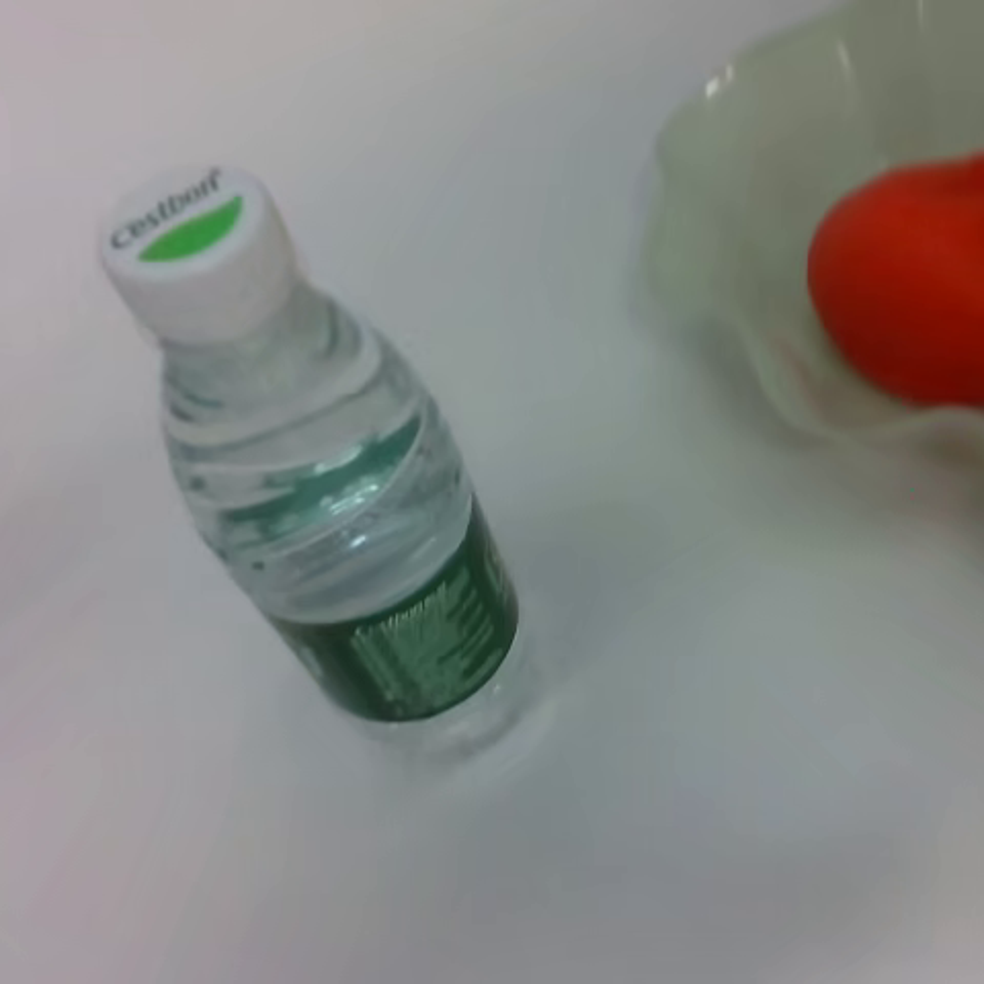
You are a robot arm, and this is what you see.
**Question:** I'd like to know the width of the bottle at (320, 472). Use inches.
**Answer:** My estimate is 2.2 in.

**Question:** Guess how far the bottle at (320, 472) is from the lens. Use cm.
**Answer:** I'd say 25.3 cm.

